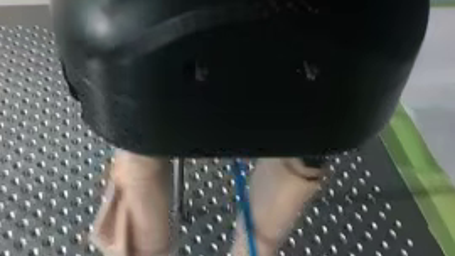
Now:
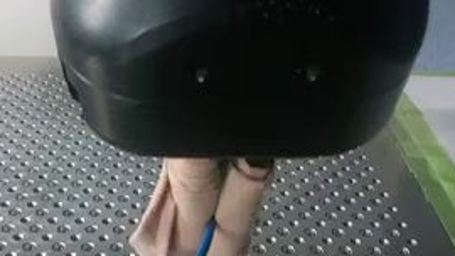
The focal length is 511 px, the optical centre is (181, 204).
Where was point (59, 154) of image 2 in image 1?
[52, 112]
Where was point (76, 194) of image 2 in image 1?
[78, 151]
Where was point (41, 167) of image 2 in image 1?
[39, 127]
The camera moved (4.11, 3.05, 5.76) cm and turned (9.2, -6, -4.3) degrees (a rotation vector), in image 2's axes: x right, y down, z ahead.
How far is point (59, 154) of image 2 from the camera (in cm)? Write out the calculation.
Match in image 1: (52, 112)
Lens distortion: small
Without the rotation = (52, 112) rotated by (-9.2, 6, 4.3) degrees = (113, 189)
Disparity in x = 113 − 59 = 54 px
Pixels from centre = 113 − 181 = -68 px
Depth = (focal length × move right − pixels from centre × move ahead) / disparity = (511 × 4.11 − (-68) × 5.76) / 54 = (2100.21 − (-391.68)) / 54 = 2491.89 / 54 = 46.1 cm
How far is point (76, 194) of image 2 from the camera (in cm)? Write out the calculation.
Match in image 1: (78, 151)
Lens distortion: small
Without the rotation = (78, 151) rotated by (-9.2, 6, 4.3) degrees = (134, 228)
Disparity in x = 134 − 76 = 58 px
Pixels from centre = 134 − 181 = -47 px
Depth = (focal length × move right − pixels from centre × move ahead) / disparity = (511 × 4.11 − (-47) × 5.76) / 58 = (2100.21 − (-270.72)) / 58 = 2370.93 / 58 = 40.9 cm
